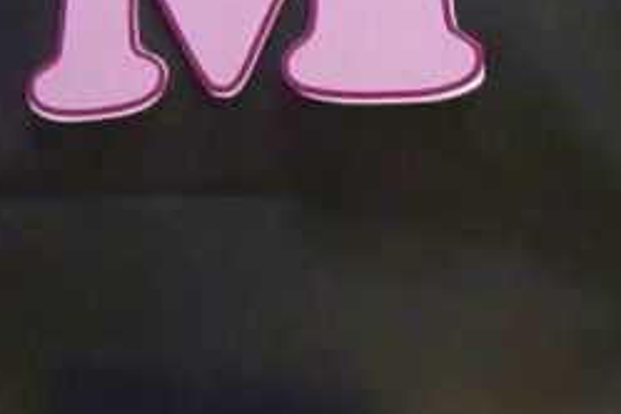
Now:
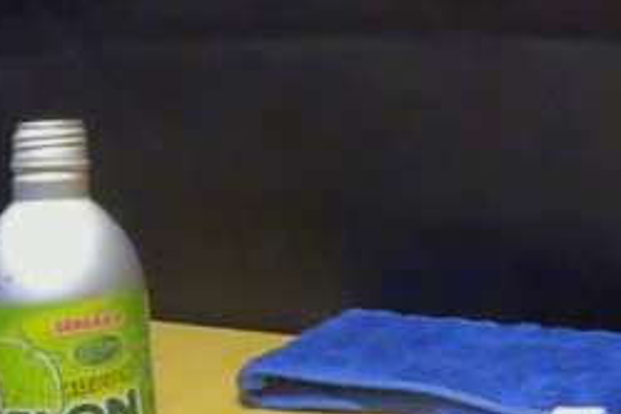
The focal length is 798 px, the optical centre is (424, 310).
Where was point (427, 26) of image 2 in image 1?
[69, 187]
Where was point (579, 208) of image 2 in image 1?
[203, 342]
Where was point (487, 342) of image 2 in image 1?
out of view
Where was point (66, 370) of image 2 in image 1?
out of view
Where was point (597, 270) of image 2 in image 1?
[226, 397]
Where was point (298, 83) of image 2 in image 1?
out of view
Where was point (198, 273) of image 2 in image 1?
out of view
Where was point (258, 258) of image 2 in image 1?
out of view
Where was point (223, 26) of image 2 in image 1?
out of view
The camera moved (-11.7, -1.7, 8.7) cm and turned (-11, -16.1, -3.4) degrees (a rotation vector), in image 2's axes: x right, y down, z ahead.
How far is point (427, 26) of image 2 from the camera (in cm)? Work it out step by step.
Match in image 1: (69, 187)
Lens distortion: too large to triangulate
Depth by eye ~ 57.3 cm
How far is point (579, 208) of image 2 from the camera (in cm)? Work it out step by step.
Match in image 1: (203, 342)
Lens distortion: too large to triangulate
Depth by eye ~ 61.1 cm
